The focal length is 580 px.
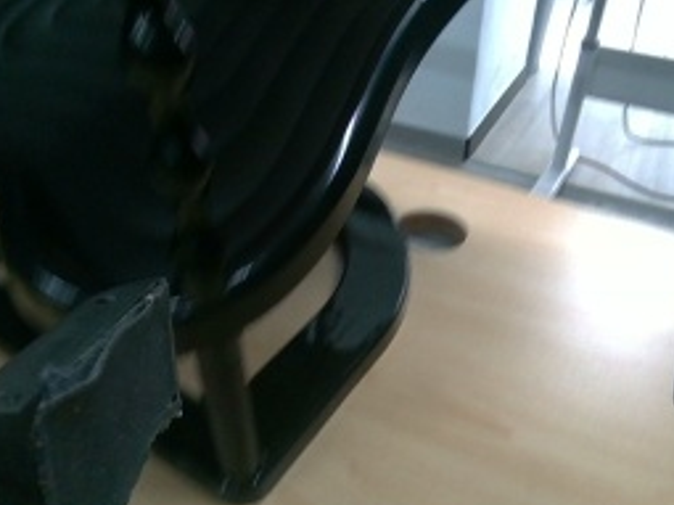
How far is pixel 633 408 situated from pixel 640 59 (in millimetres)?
1482

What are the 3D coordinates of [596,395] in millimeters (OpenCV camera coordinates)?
(127, 70, 271)

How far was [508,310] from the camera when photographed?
1.041 ft

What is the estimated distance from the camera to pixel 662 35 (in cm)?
234.7

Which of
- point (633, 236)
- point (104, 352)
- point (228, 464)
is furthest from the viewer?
point (633, 236)

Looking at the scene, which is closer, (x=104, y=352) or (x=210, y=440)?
(x=104, y=352)

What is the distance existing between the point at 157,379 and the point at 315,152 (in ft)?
0.35

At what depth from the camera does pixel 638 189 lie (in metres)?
1.66

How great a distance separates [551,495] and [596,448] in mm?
35

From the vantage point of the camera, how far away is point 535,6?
2.12 metres

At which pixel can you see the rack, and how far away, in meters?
[347, 122], 0.181 meters

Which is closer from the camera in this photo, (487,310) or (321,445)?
(321,445)

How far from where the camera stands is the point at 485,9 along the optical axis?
1528mm

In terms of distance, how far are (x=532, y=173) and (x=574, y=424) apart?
5.213 feet

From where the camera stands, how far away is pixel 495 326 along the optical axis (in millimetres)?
307

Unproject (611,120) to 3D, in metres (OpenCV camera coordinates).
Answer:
(0.999, -0.480, 2.029)

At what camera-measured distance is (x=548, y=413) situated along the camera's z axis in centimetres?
26.2

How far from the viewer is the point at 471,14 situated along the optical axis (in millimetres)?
1550
